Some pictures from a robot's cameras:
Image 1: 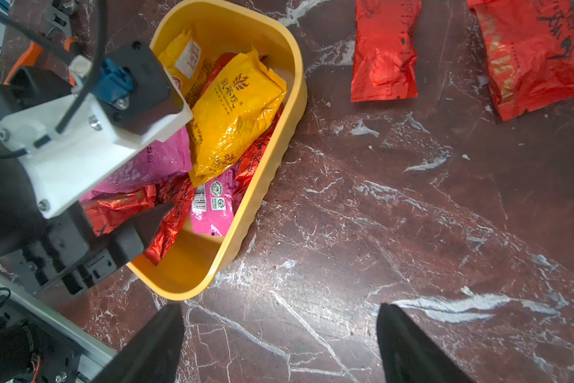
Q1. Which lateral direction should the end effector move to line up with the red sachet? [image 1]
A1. Left

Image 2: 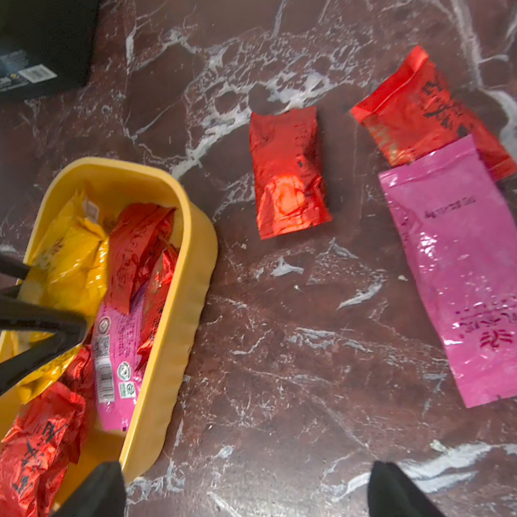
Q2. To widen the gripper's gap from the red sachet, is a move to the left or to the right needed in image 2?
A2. Left

